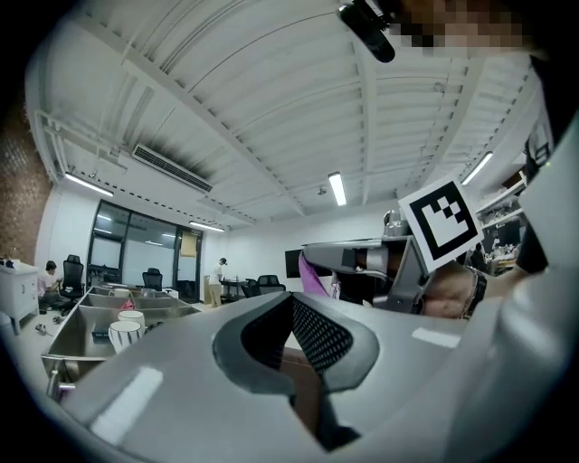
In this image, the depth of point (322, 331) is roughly 0.069m.
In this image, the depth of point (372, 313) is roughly 0.064m.
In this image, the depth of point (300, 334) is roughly 0.089m.
